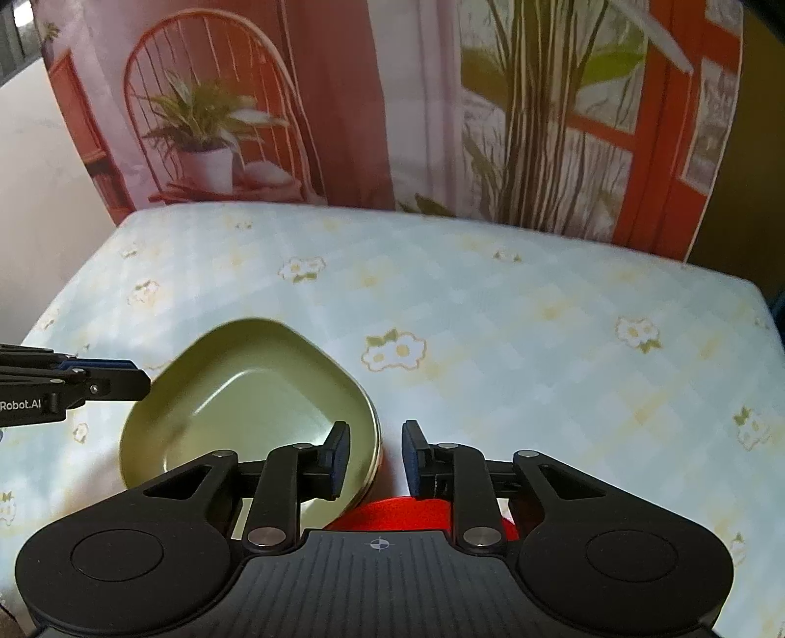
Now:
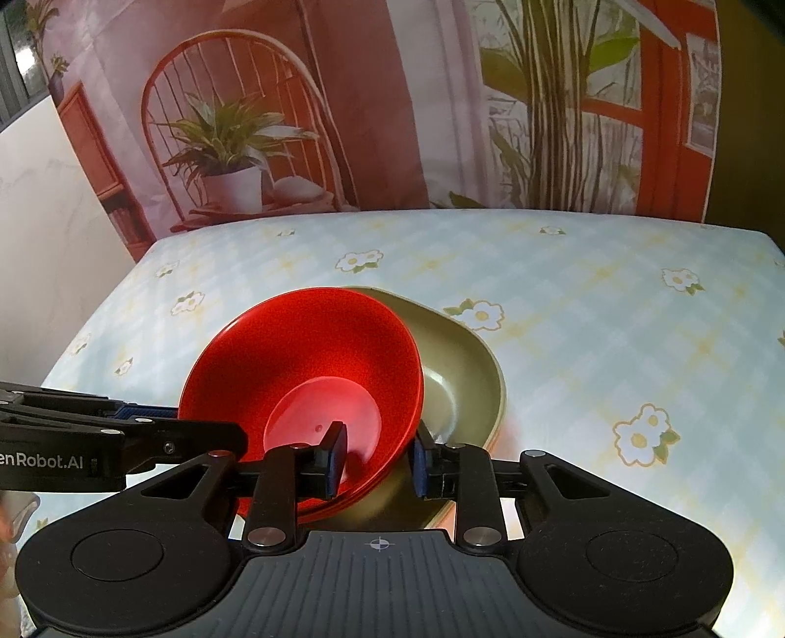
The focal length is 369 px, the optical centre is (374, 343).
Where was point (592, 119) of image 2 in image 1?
[576, 137]
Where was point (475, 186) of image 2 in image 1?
[443, 191]
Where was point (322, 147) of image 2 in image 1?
[292, 135]
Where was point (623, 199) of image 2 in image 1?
[599, 225]
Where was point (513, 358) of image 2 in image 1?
[423, 401]
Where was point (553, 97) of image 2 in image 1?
[536, 108]
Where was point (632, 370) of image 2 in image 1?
[548, 433]
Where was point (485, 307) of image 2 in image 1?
[409, 341]
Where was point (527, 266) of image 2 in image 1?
[467, 296]
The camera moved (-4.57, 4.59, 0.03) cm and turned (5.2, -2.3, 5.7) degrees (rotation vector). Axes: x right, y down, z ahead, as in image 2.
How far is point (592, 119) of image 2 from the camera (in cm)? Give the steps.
Same point in image 1: (576, 137)
Lens distortion: too large to triangulate
Estimated depth ~ 30.2 cm
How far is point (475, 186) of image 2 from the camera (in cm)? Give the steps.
Same point in image 1: (443, 191)
Lens distortion: too large to triangulate
Estimated depth ~ 43.9 cm
